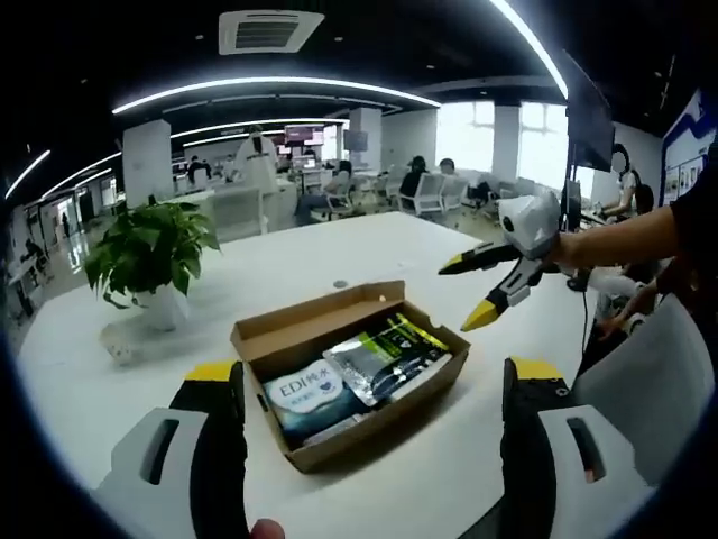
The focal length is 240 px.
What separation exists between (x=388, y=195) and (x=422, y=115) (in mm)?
3540

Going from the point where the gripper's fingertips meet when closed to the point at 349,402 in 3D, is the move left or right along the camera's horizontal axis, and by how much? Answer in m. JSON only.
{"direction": "left", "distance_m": 0.024}

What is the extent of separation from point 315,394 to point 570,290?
0.81m

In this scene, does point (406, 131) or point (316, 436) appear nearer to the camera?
point (316, 436)

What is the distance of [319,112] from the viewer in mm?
6089

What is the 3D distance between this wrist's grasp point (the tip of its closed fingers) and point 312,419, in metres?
0.20

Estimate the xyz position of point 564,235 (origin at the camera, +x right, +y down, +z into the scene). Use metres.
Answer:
(0.270, -0.035, 0.246)

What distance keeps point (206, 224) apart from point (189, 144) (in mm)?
6785

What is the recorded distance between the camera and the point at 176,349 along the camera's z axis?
36.3 cm

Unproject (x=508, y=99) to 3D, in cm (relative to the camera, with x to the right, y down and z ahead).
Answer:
(310.1, -358.5, 370.5)

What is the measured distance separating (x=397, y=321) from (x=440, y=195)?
3.16 metres

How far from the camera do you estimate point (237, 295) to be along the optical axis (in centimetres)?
57.1

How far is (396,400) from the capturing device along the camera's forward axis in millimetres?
239

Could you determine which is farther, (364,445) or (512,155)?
(512,155)

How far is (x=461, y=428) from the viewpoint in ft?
0.87

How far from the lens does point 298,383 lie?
284mm

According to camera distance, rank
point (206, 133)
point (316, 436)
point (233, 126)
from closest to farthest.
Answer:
1. point (316, 436)
2. point (206, 133)
3. point (233, 126)

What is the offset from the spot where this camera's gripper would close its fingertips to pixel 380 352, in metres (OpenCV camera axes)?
(0.020, 0.086, 0.215)

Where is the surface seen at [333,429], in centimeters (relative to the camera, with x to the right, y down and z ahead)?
(-4.6, 21.9, 25.0)

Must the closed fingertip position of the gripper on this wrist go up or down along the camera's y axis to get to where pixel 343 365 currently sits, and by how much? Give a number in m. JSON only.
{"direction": "down", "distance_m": 0.098}

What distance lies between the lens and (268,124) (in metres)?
5.37

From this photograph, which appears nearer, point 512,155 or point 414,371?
point 414,371

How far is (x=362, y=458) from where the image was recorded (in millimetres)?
232

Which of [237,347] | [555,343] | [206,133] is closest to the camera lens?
[237,347]

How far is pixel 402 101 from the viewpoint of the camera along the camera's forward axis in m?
5.48

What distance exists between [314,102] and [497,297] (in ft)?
22.20

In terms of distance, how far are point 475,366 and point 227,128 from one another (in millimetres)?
7245
